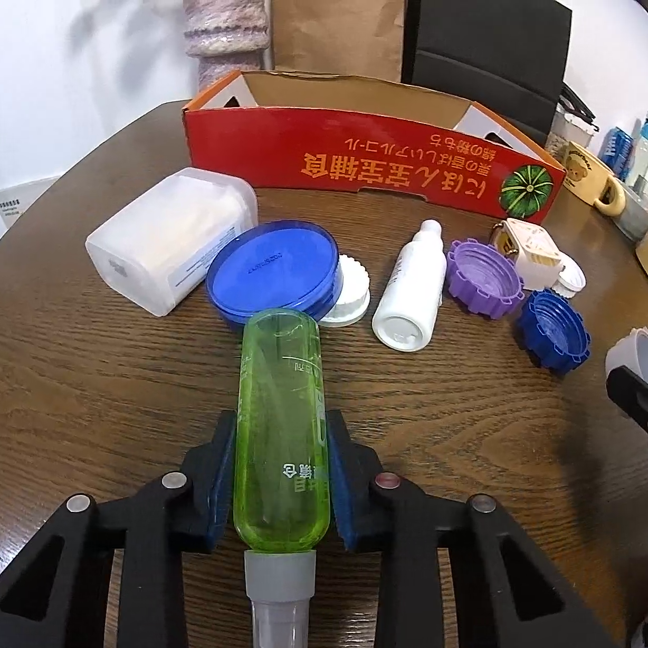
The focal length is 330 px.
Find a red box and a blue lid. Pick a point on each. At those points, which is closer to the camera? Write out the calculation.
Red box: at (366, 159), depth ≈ 20.7 cm
Blue lid: at (273, 269), depth ≈ 14.7 cm
Comparison: 14.7 < 20.7
Closer: blue lid
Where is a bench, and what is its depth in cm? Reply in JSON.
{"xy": [71, 412], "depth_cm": 13.0}
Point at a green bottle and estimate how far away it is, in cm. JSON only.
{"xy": [280, 422], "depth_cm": 9.6}
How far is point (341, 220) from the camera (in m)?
0.212
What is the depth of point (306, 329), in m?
0.122
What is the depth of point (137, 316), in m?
0.163
